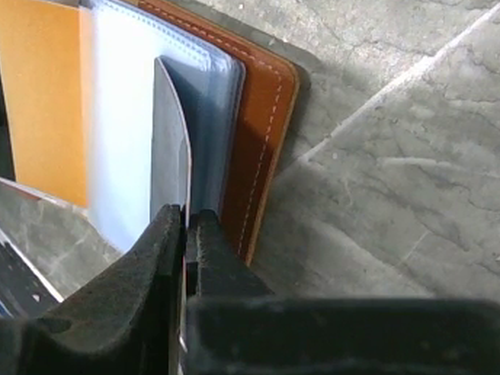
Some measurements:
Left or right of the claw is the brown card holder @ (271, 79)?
Right
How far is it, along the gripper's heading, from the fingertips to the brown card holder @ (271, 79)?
0.023 meters
